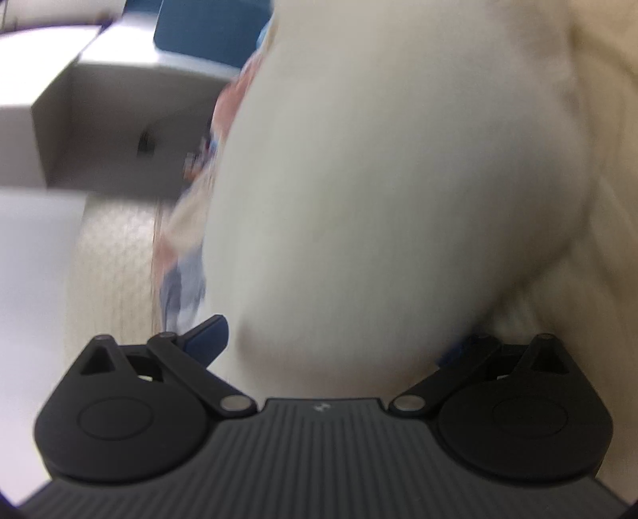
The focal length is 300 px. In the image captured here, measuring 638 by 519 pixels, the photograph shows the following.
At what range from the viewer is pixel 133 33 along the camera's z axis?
3.462 ft

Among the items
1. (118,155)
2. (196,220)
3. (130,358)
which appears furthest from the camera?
(118,155)

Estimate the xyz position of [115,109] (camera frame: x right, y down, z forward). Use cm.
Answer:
(-101.9, -67.6, 105.7)

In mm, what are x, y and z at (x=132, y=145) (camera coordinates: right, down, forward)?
(-995, -539, 1236)

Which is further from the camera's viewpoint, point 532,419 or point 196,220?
point 196,220

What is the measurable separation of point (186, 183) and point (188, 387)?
1.422 meters

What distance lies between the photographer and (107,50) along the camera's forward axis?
0.881 metres

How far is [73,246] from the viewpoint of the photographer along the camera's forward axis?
0.869 metres

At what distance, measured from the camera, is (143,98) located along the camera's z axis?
3.520 ft

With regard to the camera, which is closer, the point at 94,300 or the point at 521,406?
the point at 521,406

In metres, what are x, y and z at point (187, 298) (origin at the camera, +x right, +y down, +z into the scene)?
(-0.335, 0.120, 0.661)

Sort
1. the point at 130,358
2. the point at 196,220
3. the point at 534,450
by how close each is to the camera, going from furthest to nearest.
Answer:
the point at 196,220 > the point at 130,358 > the point at 534,450

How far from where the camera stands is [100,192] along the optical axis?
103.0 cm

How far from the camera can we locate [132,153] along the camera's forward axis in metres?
1.219

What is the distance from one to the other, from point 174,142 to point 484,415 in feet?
5.344

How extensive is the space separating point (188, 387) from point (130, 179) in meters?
1.438

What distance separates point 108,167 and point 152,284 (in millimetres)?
691

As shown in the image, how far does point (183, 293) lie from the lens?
67.5 cm

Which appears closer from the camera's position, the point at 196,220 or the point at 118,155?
the point at 196,220

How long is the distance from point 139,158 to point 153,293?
0.751 meters

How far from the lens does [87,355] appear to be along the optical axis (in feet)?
0.211

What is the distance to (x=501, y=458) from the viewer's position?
36 millimetres

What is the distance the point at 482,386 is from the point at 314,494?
0.152 ft
